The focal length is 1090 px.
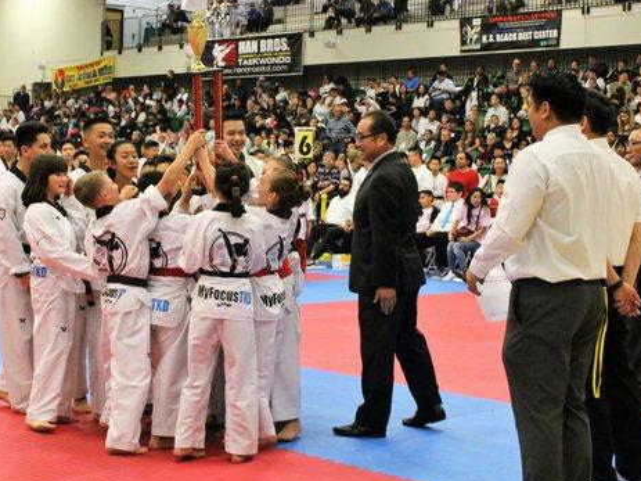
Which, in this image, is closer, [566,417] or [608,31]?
[566,417]

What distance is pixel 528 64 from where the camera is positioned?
25902 millimetres

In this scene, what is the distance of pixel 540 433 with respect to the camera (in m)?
4.72

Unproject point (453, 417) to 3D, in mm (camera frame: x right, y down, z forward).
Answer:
(922, 1229, 7517)

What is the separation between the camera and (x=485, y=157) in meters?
21.0

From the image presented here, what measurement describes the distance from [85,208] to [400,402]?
269 centimetres

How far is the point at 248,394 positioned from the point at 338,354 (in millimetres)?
3750

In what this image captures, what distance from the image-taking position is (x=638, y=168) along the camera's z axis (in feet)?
24.9

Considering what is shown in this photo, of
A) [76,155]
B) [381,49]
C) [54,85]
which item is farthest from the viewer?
[54,85]

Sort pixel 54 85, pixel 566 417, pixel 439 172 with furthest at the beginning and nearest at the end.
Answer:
pixel 54 85 > pixel 439 172 > pixel 566 417

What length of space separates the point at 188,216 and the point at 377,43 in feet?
74.3

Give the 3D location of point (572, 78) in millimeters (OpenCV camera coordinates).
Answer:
(1131, -727, 4872)

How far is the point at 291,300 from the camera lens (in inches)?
276

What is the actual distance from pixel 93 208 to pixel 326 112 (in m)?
19.5

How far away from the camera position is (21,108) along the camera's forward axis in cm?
3562

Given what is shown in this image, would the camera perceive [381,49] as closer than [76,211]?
No

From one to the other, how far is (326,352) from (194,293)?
3.91 m

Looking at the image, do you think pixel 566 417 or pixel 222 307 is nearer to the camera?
pixel 566 417

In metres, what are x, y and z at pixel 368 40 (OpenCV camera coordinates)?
(1.28, -5.27, 28.70)

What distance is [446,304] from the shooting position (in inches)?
549

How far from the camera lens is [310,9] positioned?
31623 mm

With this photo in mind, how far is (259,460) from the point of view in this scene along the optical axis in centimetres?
634

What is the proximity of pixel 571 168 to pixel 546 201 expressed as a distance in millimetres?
184
